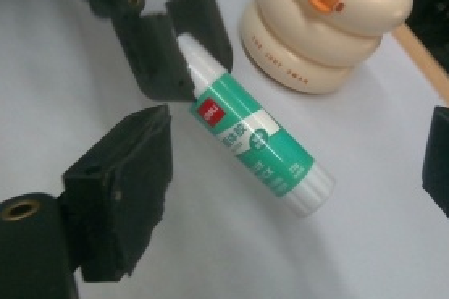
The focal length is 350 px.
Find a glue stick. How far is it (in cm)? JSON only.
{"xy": [226, 110], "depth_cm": 14.9}
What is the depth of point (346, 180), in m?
0.246
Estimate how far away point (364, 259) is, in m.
0.213
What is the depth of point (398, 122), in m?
0.317
